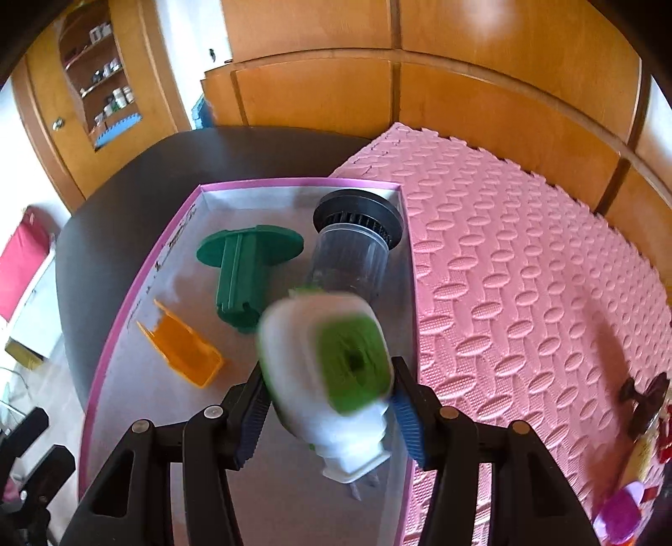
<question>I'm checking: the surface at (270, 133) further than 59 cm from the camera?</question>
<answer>No.</answer>
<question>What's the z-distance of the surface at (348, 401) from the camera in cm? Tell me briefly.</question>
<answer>The surface at (348, 401) sits about 8.5 cm away.</answer>
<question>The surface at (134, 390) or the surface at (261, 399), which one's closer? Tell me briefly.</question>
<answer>Going with the surface at (261, 399).</answer>
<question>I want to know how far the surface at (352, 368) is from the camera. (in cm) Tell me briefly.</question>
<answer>9.1 cm or so.</answer>
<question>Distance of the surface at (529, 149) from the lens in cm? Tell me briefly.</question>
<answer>Somewhere near 24.7 cm.</answer>
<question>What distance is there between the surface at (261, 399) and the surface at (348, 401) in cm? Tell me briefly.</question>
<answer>Estimated: 3.3 cm.</answer>
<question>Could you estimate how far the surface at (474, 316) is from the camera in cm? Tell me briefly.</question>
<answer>Approximately 15.7 cm.</answer>
